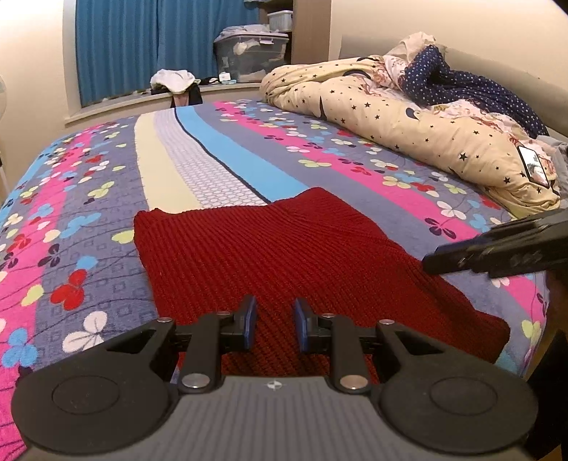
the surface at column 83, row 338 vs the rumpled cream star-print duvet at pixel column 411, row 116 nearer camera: the surface at column 83, row 338
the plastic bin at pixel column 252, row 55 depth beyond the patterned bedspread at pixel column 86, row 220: 149.4cm
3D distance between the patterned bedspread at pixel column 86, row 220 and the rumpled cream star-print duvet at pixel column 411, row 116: 93.6cm
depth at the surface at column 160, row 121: 105.4cm
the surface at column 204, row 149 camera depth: 71.5cm
